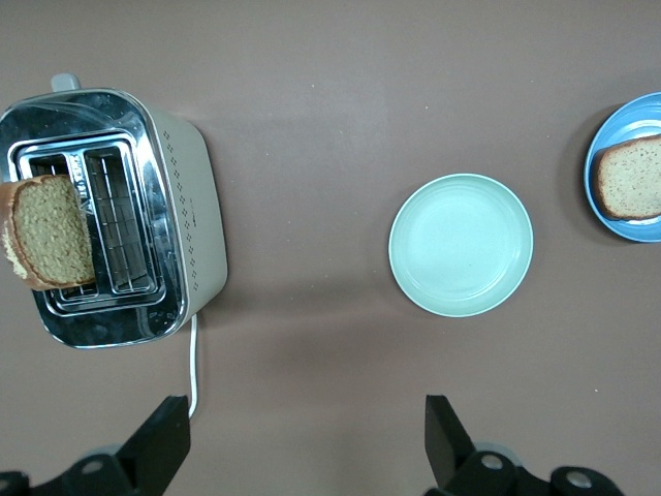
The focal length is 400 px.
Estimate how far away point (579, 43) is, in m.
0.53
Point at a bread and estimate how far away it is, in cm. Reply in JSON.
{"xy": [46, 247], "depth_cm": 36.0}
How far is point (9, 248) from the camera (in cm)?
33.4
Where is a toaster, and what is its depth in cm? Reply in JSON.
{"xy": [134, 159], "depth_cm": 37.1}
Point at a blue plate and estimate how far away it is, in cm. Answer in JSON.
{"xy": [460, 248], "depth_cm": 56.6}
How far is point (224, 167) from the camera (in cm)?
55.1
